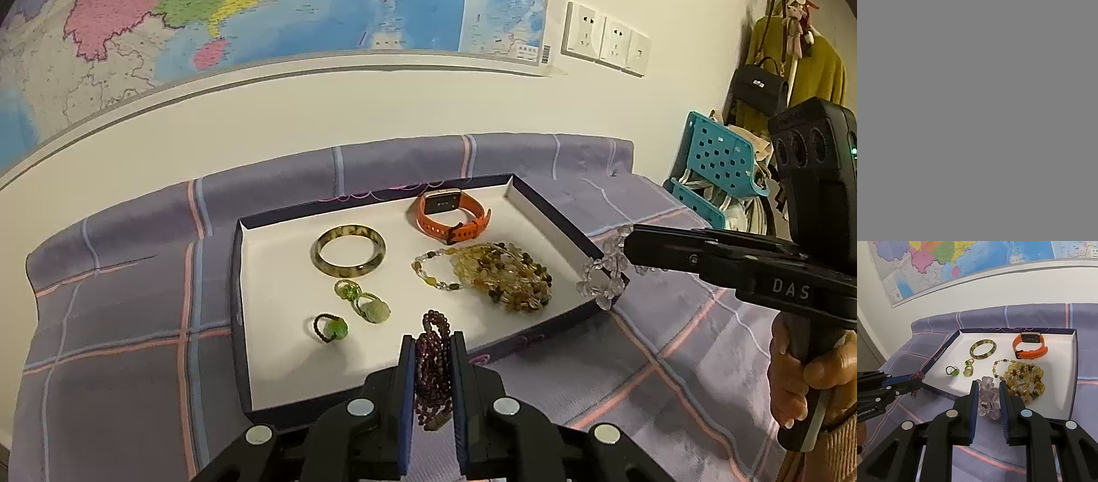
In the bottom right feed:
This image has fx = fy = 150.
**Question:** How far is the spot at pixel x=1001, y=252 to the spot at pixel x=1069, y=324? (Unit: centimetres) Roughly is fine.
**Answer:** 24 cm

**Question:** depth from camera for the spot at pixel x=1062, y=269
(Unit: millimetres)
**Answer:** 242 mm

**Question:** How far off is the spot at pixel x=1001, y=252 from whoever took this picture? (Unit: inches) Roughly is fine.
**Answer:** 11 in

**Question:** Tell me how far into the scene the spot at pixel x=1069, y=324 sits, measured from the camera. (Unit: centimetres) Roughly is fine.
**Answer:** 30 cm

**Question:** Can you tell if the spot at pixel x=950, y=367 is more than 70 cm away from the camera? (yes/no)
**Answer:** No

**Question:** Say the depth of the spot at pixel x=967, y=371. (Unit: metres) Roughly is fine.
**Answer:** 0.30 m

